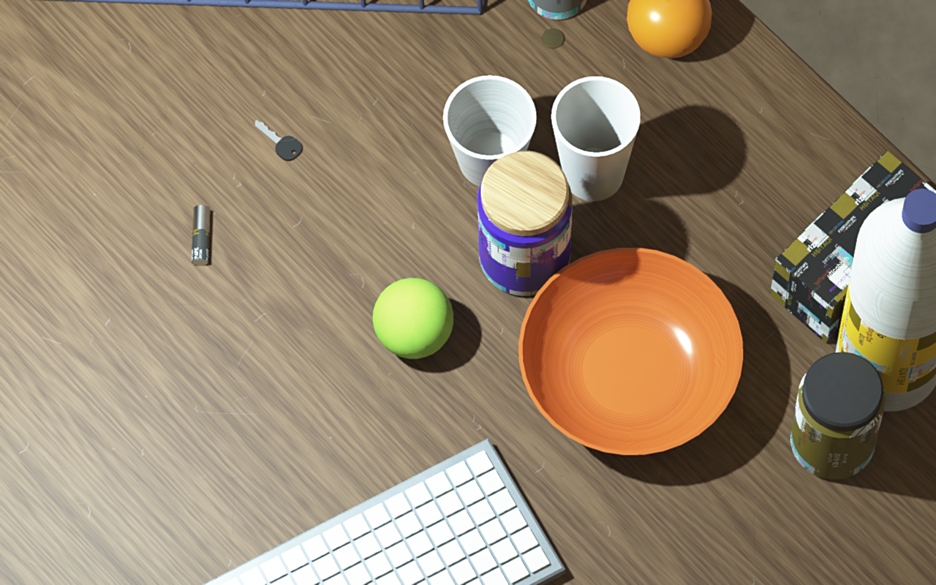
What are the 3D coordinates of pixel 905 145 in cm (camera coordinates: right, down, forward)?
(47.8, -16.1, 426.4)

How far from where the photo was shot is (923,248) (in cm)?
298.0

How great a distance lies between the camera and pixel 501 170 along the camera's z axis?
3168mm

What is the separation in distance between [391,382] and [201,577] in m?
0.23

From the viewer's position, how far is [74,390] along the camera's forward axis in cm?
324.2

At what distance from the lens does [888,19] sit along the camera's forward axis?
4.33 m

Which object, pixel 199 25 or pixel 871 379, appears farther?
pixel 199 25

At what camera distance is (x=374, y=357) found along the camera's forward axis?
3251 millimetres

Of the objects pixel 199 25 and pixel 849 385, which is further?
pixel 199 25

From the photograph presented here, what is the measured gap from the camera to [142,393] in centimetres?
324.1

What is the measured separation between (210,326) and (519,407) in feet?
0.88

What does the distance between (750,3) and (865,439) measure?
1282 mm

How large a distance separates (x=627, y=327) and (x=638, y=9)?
276 millimetres

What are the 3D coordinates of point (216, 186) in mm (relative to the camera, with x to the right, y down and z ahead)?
(-214, -90, 3315)

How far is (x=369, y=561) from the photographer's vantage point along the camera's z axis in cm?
316.2

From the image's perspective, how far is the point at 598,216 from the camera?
3.30 meters
